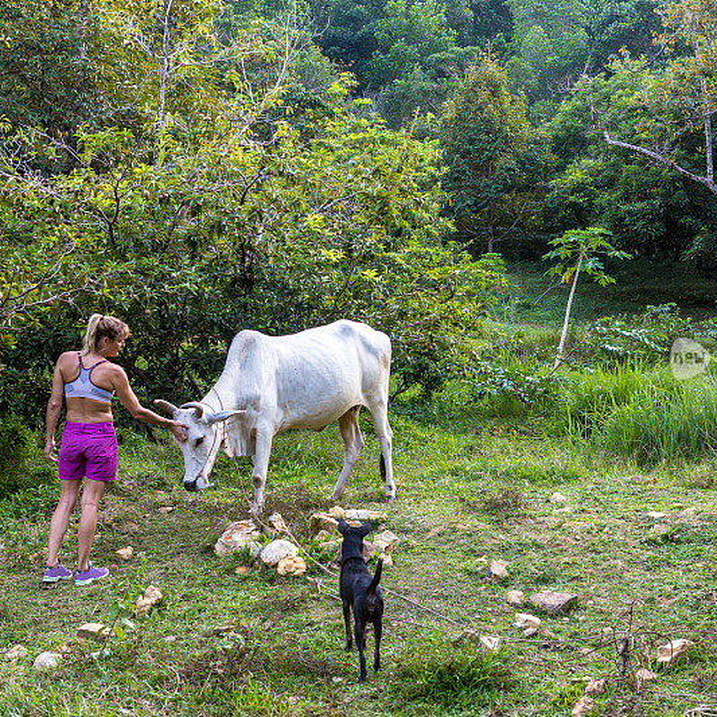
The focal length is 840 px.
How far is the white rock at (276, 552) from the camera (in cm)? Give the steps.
Edge pixels: (261, 561), (295, 545)
Physical size: about 22.7 cm
Apparent size = sqrt((295 - 261)^2 + (561 - 545)^2) = 38 px
Depth = focal length * physical size / apparent size = 840 * 22.7 / 38 = 501.8 cm
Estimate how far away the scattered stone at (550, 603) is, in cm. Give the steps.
Edge pixels: (529, 599), (576, 604)
Physical size: about 25.2 cm
Apparent size = sqrt((576 - 529)^2 + (604 - 599)^2) = 47 px
Depth = focal length * physical size / apparent size = 840 * 25.2 / 47 = 450.4 cm
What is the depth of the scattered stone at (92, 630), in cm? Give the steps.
Edge pixels: (77, 629), (112, 632)
Physical size: about 17.3 cm
Apparent size = sqrt((112 - 77)^2 + (632 - 629)^2) = 35 px
Depth = focal length * physical size / apparent size = 840 * 17.3 / 35 = 415.2 cm
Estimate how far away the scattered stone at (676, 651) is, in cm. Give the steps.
Edge pixels: (655, 660), (693, 642)
Physical size: about 18.9 cm
Apparent size = sqrt((693 - 655)^2 + (660 - 642)^2) = 42 px
Depth = focal length * physical size / apparent size = 840 * 18.9 / 42 = 378.0 cm
